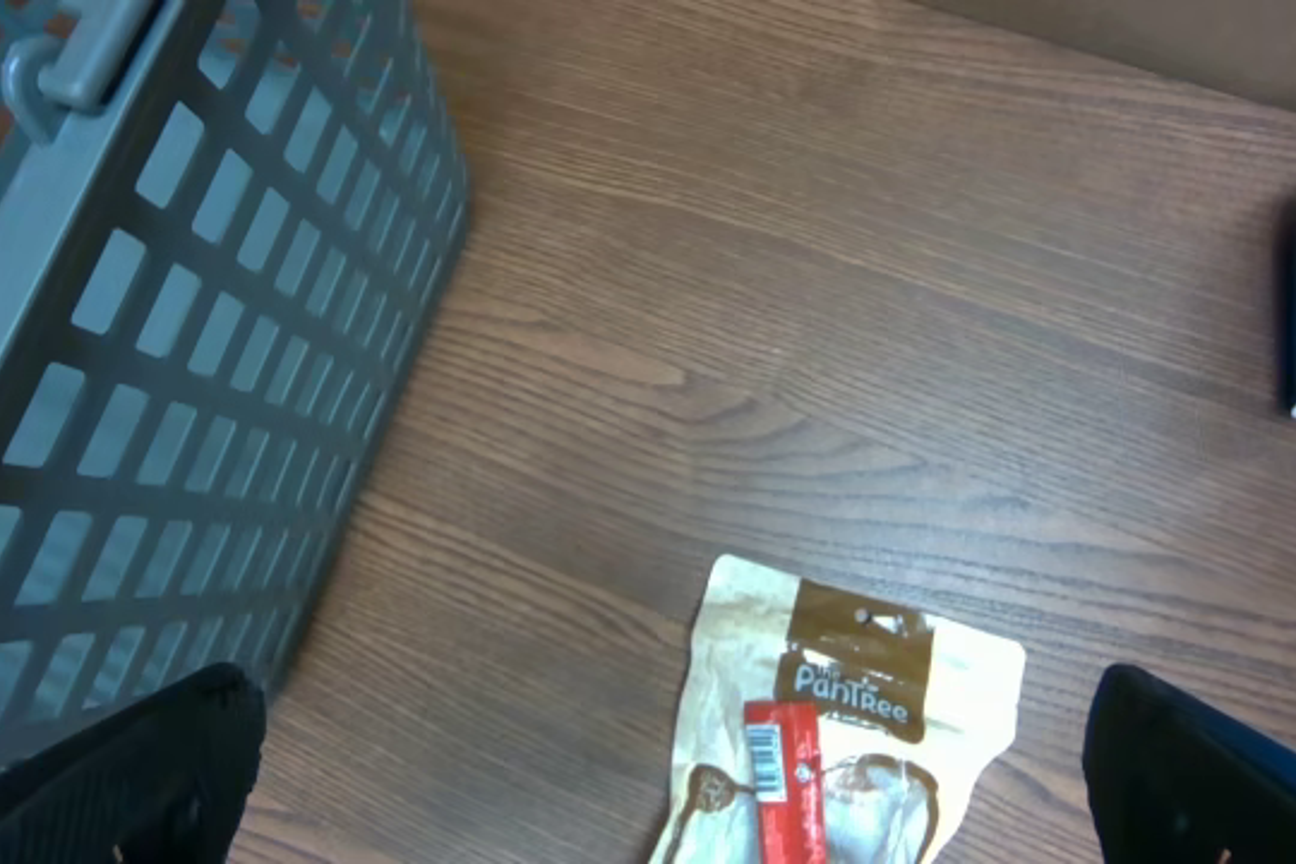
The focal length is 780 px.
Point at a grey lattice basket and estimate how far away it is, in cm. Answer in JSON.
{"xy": [195, 265], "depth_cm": 21.5}
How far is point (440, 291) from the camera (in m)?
0.42
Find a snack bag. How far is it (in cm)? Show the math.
Location: (853, 771)
Edges: (679, 707), (986, 764)
Size in pixels = sqrt((986 - 679)**2 + (764 - 707)**2) = 312 px
Real size ~ 14.6 cm
Distance from the camera = focal length * real size / size in pixels = 780 * 14.6 / 312 = 36.5 cm
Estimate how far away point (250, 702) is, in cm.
9.3
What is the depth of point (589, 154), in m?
0.45
